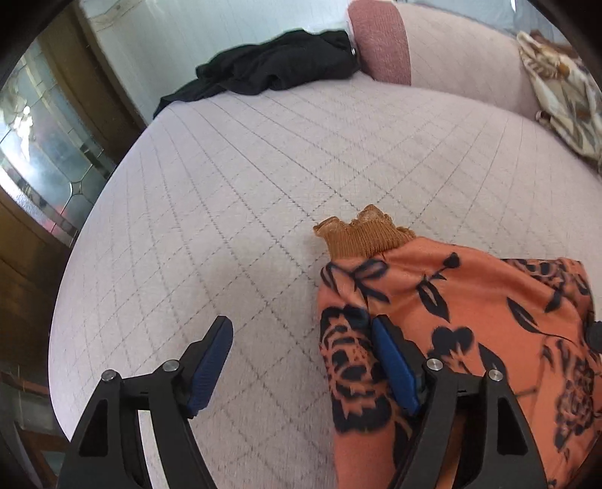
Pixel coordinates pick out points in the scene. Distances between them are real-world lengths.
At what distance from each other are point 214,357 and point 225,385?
8.0 centimetres

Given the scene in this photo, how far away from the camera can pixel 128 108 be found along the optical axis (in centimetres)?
58.3

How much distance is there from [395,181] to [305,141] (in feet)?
0.423

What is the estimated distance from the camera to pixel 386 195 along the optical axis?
8.20 inches

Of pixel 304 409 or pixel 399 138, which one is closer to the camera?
pixel 304 409

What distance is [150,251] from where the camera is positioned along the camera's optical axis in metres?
0.225

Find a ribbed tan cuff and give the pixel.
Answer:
(367, 235)

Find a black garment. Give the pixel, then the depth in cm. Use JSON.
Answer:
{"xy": [271, 72], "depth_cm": 33.8}

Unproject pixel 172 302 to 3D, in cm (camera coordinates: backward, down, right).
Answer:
(-19.1, 4.1, -11.9)

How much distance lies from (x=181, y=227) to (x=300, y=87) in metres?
0.360

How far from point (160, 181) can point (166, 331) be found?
0.235m

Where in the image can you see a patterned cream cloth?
[564, 94]

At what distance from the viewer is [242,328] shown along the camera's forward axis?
0.551 feet

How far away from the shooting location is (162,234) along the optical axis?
0.234 m

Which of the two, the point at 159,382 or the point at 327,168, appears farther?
the point at 327,168

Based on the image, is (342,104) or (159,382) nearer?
(159,382)

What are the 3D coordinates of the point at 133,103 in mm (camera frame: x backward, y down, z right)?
(-590, -625, -676)

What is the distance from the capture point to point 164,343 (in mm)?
170

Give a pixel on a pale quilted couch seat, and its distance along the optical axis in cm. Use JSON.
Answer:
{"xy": [245, 188], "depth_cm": 24.9}

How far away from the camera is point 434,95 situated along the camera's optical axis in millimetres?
316

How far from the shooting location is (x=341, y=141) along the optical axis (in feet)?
0.852
